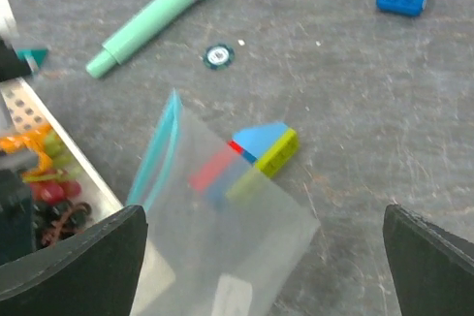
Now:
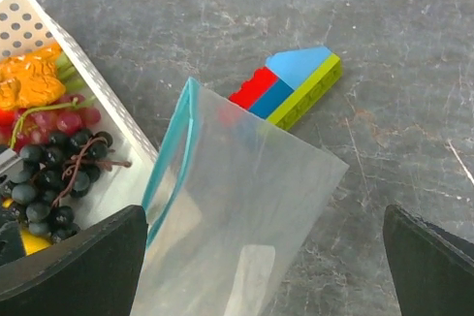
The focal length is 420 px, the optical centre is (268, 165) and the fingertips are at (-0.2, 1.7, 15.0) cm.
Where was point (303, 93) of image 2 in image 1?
[266, 161]
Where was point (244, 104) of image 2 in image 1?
[214, 172]
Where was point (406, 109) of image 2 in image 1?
[355, 173]
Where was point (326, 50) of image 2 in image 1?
[284, 126]
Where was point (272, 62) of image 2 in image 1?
[239, 137]
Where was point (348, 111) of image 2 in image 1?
[306, 178]
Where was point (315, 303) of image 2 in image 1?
out of view
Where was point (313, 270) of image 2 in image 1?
out of view
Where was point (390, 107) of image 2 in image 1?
[341, 172]
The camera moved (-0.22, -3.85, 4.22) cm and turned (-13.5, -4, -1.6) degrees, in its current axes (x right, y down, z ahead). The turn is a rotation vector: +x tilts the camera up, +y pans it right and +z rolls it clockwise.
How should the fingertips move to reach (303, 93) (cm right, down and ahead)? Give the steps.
Match in image 1: (266, 161)
Lens distortion: small
Without the rotation = (266, 161) rotated by (13.5, 4, 1.6) degrees = (297, 60)
Parallax in y = 60 − 93 = -33 px
Pixels from centre = 60 − 165 = -105 px
Depth = (focal length × move down − pixels from centre × move ahead) / parallax = (420 × (-3.85) − (-105) × 4.22) / (-33) = (-1617 − (-443.1)) / (-33) = -1173.9 / (-33) = 35.6 cm
Right of the camera = (x − centre x) × depth / focal length = (303 − 268) × 35.6 / 420 = 3.0 cm
Down from the camera = (y − centre y) × depth / focal length = (93 − 165) × 35.6 / 420 = -6.1 cm
From the fingertips = (right, down, depth) − fingertips = (3.0, -6.1, 35.6) − (-0.2, 1.7, 15.0) = (3.2, -7.8, 20.6) cm
Would closing now pinch that exact spot? no
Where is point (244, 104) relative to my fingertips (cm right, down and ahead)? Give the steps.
Match in image 1: (214, 172)
Lens distortion: small
Without the rotation = (214, 172) rotated by (13.5, 4, 1.6) degrees = (244, 71)
Parallax in y = 71 − 104 = -33 px
Pixels from centre = 71 − 165 = -94 px
Depth = (focal length × move down − pixels from centre × move ahead) / parallax = (420 × (-3.85) − (-94) × 4.22) / (-33) = (-1617 − (-396.68)) / (-33) = -1220.32 / (-33) = 37.0 cm
Right of the camera = (x − centre x) × depth / focal length = (244 − 268) × 37.0 / 420 = -2.1 cm
Down from the camera = (y − centre y) × depth / focal length = (104 − 165) × 37.0 / 420 = -5.4 cm
From the fingertips = (right, down, depth) − fingertips = (-2.1, -5.4, 37.0) − (-0.2, 1.7, 15.0) = (-1.9, -7.1, 22.0) cm
Would closing now pinch that exact spot? no
